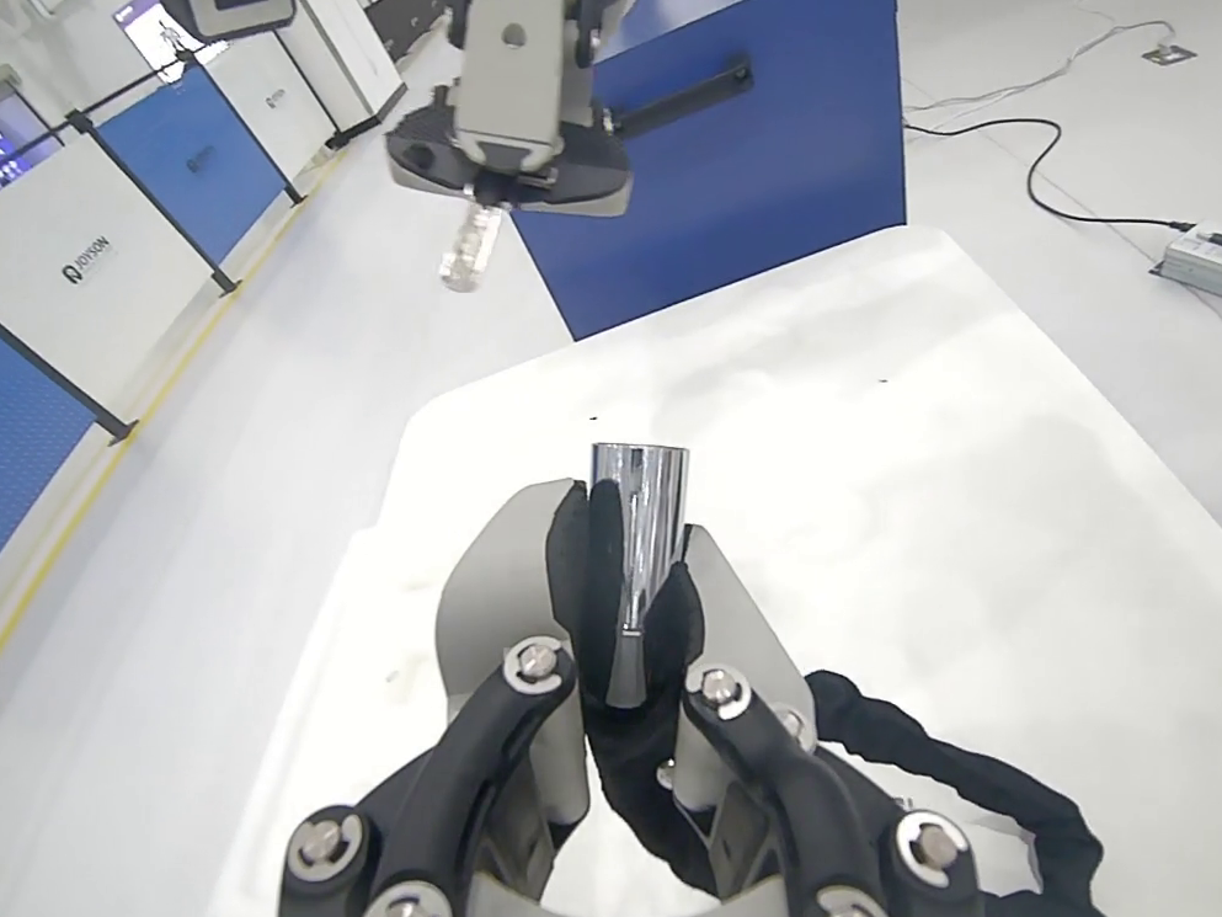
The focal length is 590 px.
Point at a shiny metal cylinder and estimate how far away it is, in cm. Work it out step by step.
Position in the image: (647, 473)
Edge pixels: (629, 707), (640, 445)
Size in pixels = √((640 − 629)² + (707 − 445)²) = 262 px
Actual size ≈ 5.1 cm
Distance from the camera = focal length × actual size / size in pixels = 590 × 5.1 / 262 = 11.5 cm
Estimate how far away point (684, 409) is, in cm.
52.3
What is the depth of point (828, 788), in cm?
7.5
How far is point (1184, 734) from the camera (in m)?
0.255
